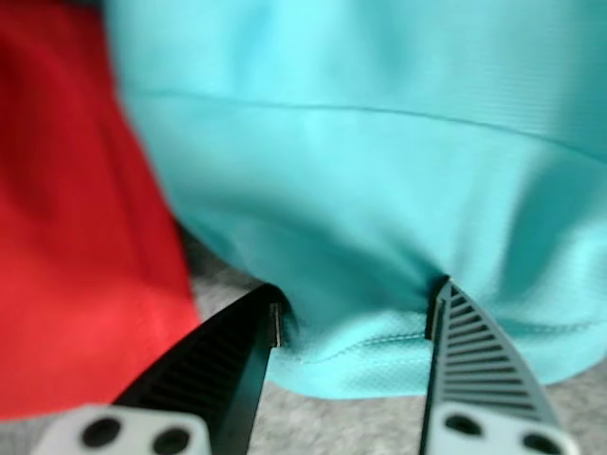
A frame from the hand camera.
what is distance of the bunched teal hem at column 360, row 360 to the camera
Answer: 12.8 cm
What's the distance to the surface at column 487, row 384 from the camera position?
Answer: 8.3 cm
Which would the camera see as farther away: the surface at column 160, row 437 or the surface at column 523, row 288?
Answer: the surface at column 523, row 288
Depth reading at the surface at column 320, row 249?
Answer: 12.4 cm
